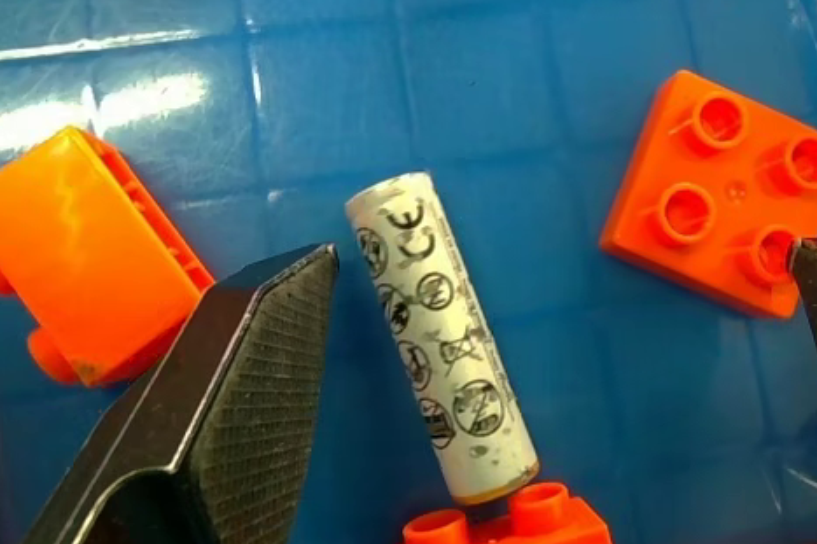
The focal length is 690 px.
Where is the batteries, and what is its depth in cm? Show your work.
Pixel: (441, 338)
Opposite edges: (386, 181), (501, 496)
Size in pixels = sqrt((501 - 386)^2 + (496 - 181)^2) = 335 px
Physical size: about 4.9 cm
Depth = focal length * physical size / size in pixels = 690 * 4.9 / 335 = 10.1 cm
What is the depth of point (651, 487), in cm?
11.1
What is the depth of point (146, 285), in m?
0.094
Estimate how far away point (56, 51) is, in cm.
11.3
